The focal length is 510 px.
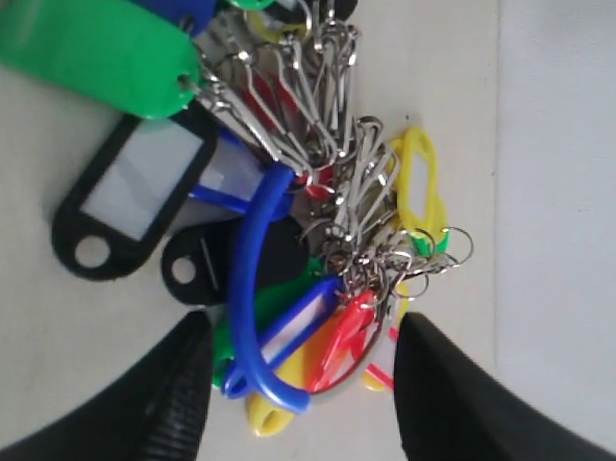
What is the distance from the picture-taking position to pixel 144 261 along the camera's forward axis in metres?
0.12

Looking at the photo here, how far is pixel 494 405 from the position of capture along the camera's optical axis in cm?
8.0

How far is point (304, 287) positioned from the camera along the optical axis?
0.16 metres

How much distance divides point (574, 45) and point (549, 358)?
167 millimetres

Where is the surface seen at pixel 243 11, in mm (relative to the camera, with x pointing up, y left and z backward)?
(56, 17, -130)

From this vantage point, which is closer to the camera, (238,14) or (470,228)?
(238,14)

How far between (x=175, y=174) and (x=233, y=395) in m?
0.07

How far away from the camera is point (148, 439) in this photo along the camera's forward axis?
0.07 metres

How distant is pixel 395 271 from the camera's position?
18.1 centimetres

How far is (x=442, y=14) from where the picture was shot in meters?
0.21

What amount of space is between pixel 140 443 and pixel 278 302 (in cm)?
8.8

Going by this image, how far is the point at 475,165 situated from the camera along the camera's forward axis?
0.848 feet

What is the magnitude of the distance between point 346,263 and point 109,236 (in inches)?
2.94

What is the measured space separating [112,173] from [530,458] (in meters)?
0.10

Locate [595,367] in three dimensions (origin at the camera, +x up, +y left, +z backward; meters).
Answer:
(-0.072, -0.151, -0.274)

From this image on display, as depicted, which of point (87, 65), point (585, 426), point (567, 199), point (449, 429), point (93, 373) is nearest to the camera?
point (449, 429)

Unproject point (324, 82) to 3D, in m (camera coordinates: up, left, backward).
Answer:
(0.042, -0.005, -0.145)

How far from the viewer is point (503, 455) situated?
0.07m

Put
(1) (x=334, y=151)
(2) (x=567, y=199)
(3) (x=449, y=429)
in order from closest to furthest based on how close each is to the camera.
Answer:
(3) (x=449, y=429) < (1) (x=334, y=151) < (2) (x=567, y=199)

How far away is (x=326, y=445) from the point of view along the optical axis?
20.3 centimetres

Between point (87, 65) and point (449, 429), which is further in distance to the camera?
point (87, 65)

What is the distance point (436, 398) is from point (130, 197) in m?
0.08

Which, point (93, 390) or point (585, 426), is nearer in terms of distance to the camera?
point (93, 390)
